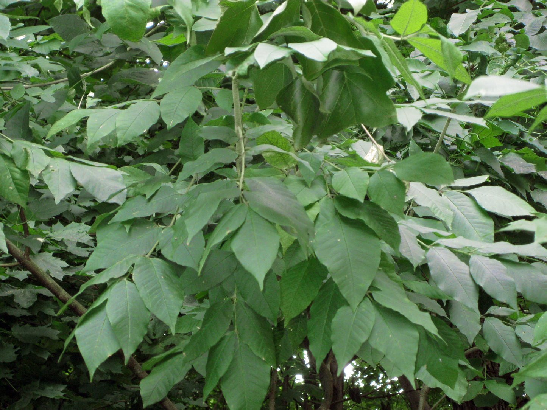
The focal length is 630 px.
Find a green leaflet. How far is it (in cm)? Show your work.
Pixel: (346, 252)
Edges: (325, 200), (363, 295)
Size in the image = √((363 − 325)² + (295 − 200)²) = 102 px
Real size ≈ 11.6 cm
Depth = focal length × real size ÷ size in the image = 630 × 11.6 ÷ 102 = 71.6 cm
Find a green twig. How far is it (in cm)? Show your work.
Pixel: (238, 131)
Edges: (235, 76), (242, 187)
Size in the image = √((242 − 235)² + (187 − 76)²) = 111 px
Real size ≈ 14.5 cm
Depth = focal length × real size ÷ size in the image = 630 × 14.5 ÷ 111 = 82.3 cm
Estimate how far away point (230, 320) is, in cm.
79.7
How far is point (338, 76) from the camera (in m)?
0.760
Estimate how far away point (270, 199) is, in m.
0.725
